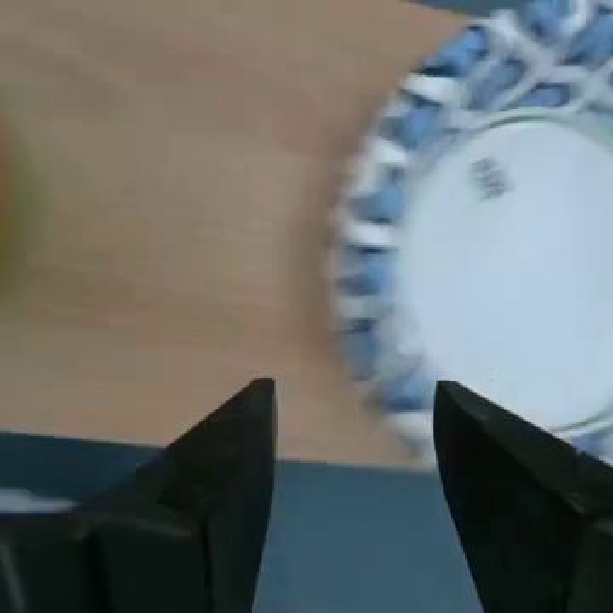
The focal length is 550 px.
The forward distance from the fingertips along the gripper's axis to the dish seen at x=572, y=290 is 5.5 inches.
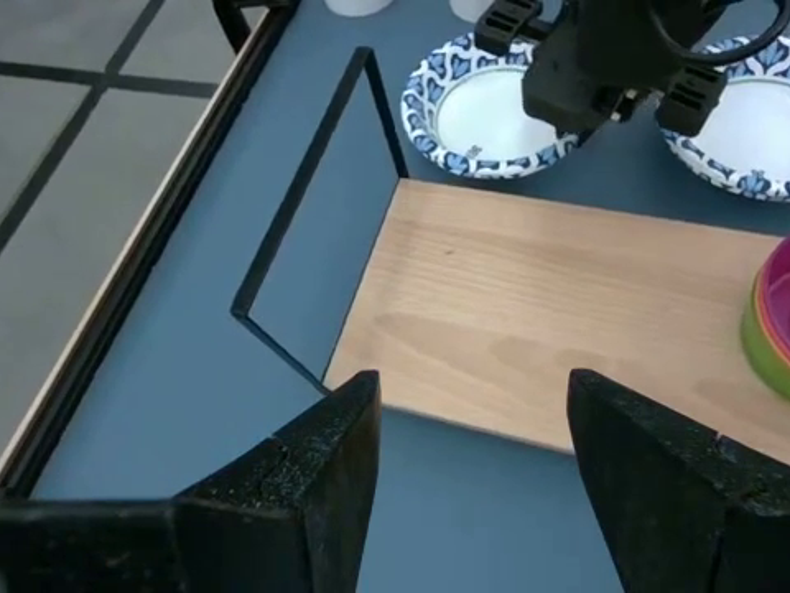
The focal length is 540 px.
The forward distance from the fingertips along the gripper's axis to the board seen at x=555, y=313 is 11.3 inches.
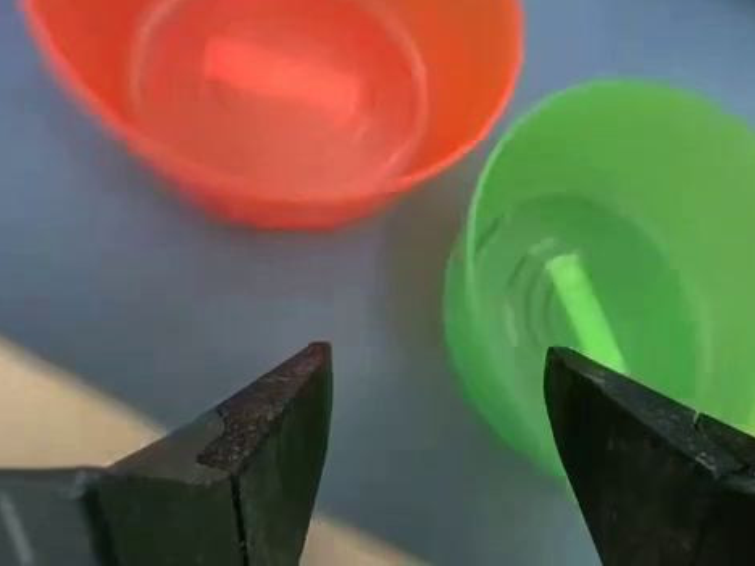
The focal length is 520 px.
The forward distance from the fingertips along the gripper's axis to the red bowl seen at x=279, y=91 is 2.8 inches.
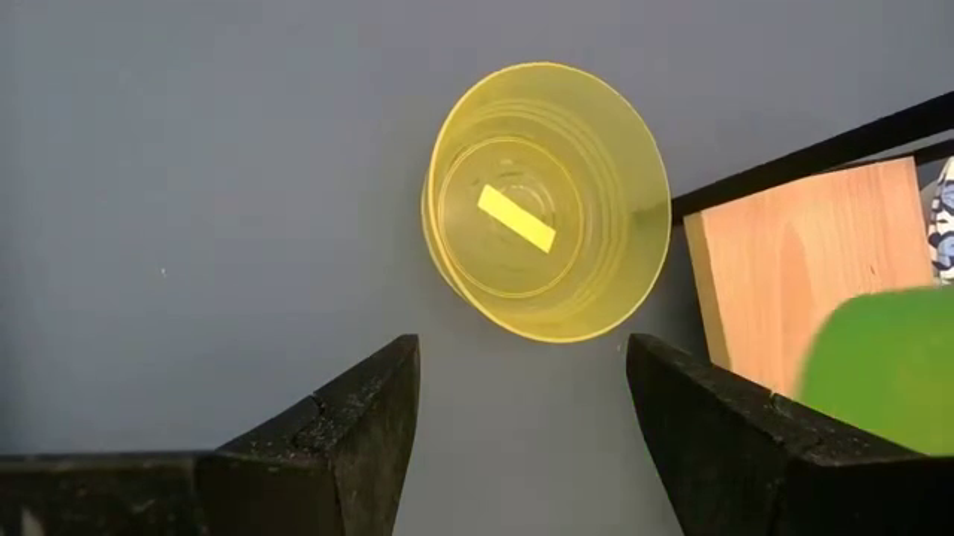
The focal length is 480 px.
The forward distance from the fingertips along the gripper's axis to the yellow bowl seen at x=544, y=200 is 6.3 inches.
